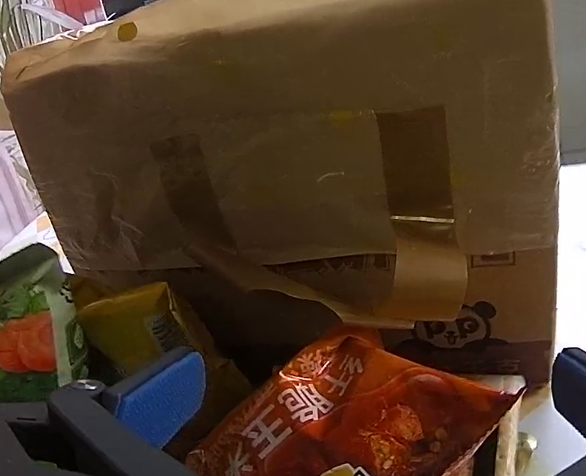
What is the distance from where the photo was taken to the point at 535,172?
0.697ft

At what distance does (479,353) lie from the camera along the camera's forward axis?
275 mm

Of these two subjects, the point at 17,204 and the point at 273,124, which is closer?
the point at 273,124

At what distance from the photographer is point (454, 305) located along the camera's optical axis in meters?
0.205

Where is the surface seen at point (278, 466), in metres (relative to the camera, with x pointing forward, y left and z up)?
(0.174, 0.007, -0.076)

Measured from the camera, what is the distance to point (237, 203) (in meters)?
0.264

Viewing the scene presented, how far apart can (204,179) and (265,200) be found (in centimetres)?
3.2

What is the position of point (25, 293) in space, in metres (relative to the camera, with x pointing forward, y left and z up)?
(0.199, 0.106, -0.022)

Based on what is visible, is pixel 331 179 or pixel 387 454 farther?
pixel 331 179

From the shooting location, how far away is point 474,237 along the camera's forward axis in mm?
237

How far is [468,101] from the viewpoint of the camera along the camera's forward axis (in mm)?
205

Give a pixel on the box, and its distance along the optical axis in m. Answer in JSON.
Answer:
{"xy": [305, 143], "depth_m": 0.236}

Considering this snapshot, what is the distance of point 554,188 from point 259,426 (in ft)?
0.504

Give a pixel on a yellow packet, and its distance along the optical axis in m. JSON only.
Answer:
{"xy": [142, 328], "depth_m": 0.237}

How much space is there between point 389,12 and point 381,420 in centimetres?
14.7

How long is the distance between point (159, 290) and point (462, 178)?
0.140m

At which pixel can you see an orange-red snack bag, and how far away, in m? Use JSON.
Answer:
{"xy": [349, 431], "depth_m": 0.176}

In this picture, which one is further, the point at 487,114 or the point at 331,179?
the point at 331,179

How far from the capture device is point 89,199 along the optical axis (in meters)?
0.298

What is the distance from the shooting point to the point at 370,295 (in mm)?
266
